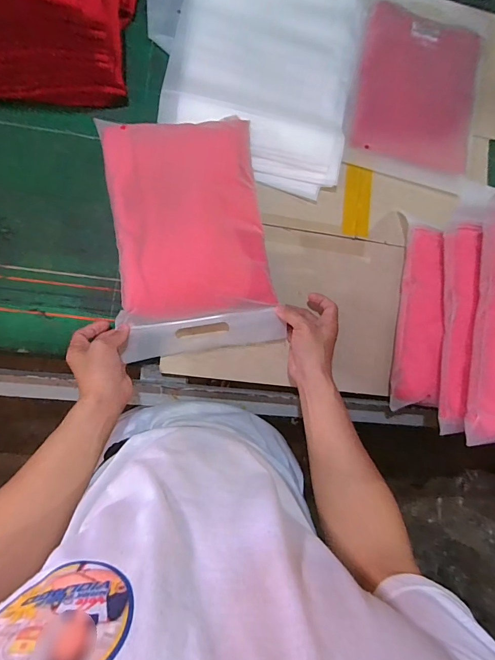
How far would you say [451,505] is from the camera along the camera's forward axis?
1463 millimetres

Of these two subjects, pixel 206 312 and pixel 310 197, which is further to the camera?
pixel 310 197

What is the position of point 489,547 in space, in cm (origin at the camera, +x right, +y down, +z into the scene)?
(91.7, 82.2, 140.5)

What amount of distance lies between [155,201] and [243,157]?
14.7cm

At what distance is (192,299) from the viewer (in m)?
0.511

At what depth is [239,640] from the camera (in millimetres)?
214

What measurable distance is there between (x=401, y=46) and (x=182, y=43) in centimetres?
39.3

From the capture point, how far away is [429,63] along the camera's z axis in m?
0.649

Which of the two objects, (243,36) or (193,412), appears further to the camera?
(243,36)

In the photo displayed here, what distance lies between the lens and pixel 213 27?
574 millimetres

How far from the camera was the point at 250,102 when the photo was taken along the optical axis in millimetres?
573

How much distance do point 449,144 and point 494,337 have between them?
1.363 feet

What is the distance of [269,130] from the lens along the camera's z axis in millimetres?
578

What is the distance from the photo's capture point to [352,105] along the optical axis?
0.624 m

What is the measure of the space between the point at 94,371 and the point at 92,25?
1.411ft

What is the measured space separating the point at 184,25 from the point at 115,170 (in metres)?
0.289

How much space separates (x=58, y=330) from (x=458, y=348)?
56.8cm

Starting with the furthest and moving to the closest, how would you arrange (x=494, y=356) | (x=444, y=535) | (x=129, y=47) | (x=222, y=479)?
(x=444, y=535), (x=129, y=47), (x=494, y=356), (x=222, y=479)

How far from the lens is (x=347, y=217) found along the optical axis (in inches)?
24.08

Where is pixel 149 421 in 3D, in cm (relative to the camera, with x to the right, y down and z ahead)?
(-13.6, 12.5, 49.9)

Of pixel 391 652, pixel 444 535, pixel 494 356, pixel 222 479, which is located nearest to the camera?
pixel 391 652

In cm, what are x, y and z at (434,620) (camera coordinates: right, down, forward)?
(14.3, 22.3, 28.6)
